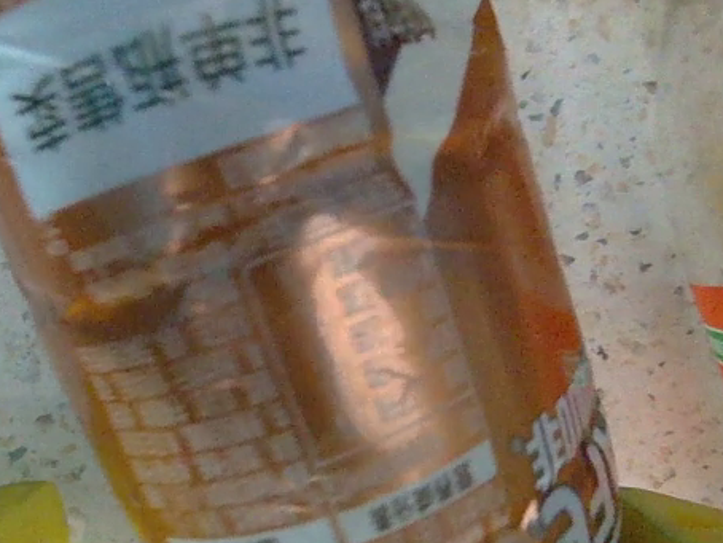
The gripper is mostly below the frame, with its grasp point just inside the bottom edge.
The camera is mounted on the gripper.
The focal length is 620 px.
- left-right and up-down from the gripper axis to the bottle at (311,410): left by 0.1 centimeters, then up by 3.8 centimeters
